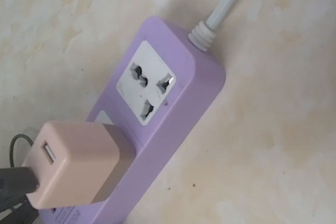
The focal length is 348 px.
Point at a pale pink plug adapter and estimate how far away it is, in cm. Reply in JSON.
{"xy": [76, 163], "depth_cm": 17.0}
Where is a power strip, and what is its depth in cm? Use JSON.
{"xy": [195, 87], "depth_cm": 18.7}
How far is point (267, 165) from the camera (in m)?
0.19
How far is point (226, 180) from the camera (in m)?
0.20
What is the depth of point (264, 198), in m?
0.19
